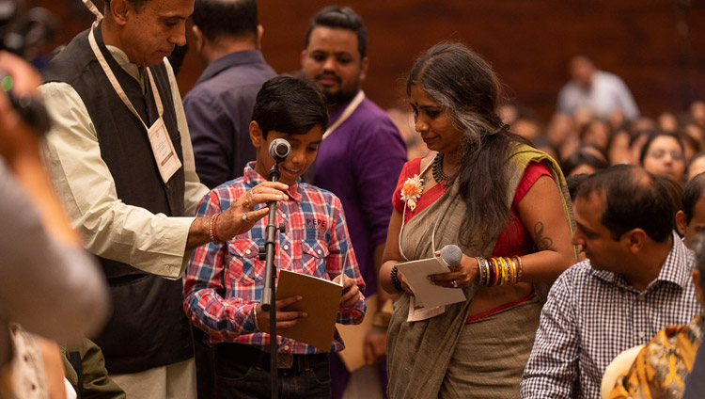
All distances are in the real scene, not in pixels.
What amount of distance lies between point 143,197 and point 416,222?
33.3 inches

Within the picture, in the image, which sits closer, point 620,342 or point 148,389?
point 620,342

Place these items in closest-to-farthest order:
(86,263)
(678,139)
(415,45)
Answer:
(86,263) → (678,139) → (415,45)

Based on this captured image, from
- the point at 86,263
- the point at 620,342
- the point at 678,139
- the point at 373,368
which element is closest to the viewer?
the point at 86,263

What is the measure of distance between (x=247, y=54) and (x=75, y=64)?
6.54ft

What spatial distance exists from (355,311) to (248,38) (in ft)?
7.09

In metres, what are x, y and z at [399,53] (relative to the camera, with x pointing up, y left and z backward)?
(1.74, -0.55, -21.92)

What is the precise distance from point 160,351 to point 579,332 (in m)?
1.69

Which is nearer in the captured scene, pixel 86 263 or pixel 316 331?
pixel 86 263

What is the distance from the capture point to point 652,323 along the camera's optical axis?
422 cm

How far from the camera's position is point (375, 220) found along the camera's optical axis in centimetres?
705

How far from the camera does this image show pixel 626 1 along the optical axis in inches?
901

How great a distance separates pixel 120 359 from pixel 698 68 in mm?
19131

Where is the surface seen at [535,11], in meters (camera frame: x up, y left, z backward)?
(2.30, -2.24, -22.62)

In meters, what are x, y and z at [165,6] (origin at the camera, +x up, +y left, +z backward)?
(0.57, 0.55, -5.45)

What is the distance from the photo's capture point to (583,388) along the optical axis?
4.41 m

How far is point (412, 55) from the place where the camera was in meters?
21.8

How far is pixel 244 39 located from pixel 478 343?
2.60m

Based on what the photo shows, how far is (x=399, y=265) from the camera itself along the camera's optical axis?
514 cm

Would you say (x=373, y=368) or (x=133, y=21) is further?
(x=373, y=368)

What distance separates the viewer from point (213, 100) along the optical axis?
6910 mm

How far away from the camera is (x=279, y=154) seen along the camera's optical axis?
4.82 meters

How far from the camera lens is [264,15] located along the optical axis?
68.6ft
